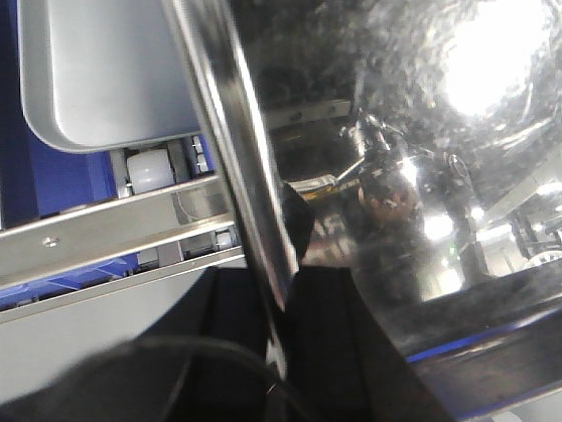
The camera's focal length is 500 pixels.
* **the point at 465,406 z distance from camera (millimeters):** 189
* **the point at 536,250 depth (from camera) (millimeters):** 206
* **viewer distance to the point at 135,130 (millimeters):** 294
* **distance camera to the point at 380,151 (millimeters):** 171
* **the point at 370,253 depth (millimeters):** 181
